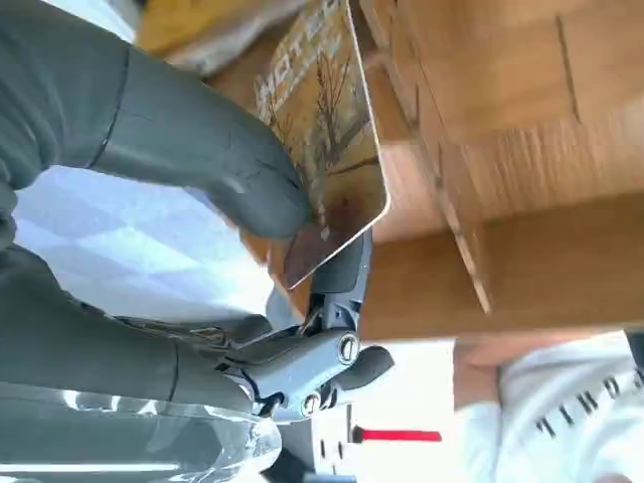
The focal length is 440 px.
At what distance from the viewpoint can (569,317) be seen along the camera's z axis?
241 millimetres

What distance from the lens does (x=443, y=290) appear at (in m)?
0.28

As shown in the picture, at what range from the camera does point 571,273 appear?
0.827ft

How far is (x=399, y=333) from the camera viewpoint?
0.931ft

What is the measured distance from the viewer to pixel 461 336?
10.41 inches

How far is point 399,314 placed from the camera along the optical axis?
29.0 centimetres

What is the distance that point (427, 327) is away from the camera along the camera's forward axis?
0.28 m

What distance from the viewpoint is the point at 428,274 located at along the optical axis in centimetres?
29.5
